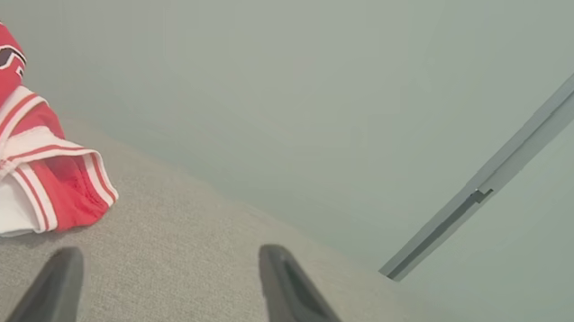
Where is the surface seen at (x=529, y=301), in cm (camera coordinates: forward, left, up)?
(109.8, -51.9, -31.2)

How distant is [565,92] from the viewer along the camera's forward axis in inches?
34.98

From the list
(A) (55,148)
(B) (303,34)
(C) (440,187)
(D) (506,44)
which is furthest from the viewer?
(C) (440,187)

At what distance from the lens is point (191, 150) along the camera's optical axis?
2.608ft

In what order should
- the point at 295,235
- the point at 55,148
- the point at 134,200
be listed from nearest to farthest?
the point at 55,148 → the point at 134,200 → the point at 295,235

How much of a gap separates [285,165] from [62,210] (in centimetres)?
60.1

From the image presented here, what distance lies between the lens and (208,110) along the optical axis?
76.7 centimetres

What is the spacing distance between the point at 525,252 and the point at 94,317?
998mm

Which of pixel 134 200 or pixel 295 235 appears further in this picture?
pixel 295 235

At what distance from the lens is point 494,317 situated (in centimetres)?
110.3

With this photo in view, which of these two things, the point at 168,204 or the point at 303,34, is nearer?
the point at 168,204

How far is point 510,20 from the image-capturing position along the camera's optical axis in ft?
2.659

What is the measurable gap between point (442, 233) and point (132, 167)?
741mm

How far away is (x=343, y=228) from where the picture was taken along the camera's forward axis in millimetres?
935

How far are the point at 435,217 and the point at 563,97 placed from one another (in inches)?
11.43

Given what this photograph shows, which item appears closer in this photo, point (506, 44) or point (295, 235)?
point (295, 235)

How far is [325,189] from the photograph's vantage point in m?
0.886

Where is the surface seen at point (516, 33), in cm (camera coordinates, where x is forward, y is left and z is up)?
(82.2, -35.3, 19.8)

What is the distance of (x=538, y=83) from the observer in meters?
0.871

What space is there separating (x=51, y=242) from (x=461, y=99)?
0.756 metres

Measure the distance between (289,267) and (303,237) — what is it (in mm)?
433

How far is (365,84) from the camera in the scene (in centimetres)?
80.7

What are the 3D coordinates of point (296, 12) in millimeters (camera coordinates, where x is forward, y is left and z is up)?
(730, -10, 227)
